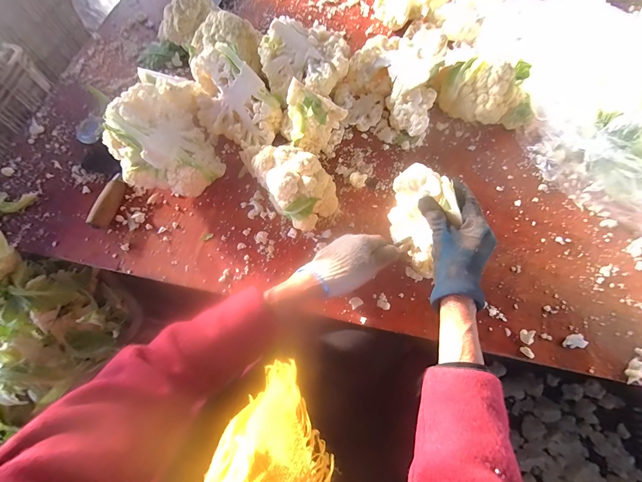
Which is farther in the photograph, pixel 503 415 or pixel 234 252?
pixel 234 252

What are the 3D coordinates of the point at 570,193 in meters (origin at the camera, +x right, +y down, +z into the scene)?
(0.434, -0.082, 0.511)

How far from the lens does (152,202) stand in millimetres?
498

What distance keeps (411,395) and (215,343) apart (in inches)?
10.49

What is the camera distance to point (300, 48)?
0.50 metres

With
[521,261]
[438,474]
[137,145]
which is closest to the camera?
[438,474]

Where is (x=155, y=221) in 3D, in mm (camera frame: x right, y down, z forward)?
(-273, -31, 485)

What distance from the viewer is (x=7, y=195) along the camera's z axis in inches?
20.11

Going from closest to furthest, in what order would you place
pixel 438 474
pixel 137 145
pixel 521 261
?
pixel 438 474 < pixel 137 145 < pixel 521 261

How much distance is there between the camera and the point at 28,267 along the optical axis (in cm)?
50.0

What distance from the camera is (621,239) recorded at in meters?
0.48

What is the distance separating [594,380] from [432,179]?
72.4cm

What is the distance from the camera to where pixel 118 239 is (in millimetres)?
478

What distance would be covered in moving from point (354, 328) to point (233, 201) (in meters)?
0.29

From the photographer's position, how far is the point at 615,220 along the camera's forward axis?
489 millimetres

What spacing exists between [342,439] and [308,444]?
0.27 meters

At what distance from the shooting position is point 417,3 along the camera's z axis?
64.9 cm

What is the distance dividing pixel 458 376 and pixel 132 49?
863 millimetres

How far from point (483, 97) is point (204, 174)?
1.595ft

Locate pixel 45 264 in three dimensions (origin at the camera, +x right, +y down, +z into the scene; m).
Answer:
(-0.499, 0.043, 0.533)

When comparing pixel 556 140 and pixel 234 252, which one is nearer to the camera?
pixel 234 252

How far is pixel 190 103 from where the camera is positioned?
0.49 meters

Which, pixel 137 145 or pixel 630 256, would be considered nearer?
pixel 137 145
